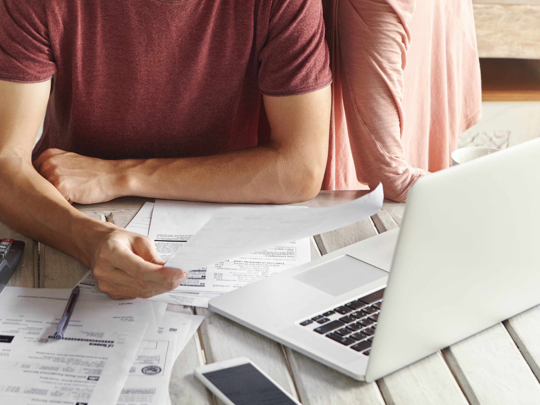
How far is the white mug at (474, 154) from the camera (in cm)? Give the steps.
Opposite edges: (452, 165), (498, 149)
Physical span ≈ 5.7 cm
Span in the image = √((498 - 452)² + (165 - 149)²) = 49 px
Focal length ≈ 910 px
Depth = focal length · physical span / span in the image = 910 · 5.7 / 49 = 105.9 cm
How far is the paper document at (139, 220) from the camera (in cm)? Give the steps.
Opposite edges: (148, 201), (141, 234)
Physical span ≈ 4.2 cm
Span in the image = √((148 - 141)² + (234 - 201)²) = 34 px
Depth = focal length · physical span / span in the image = 910 · 4.2 / 34 = 112.4 cm
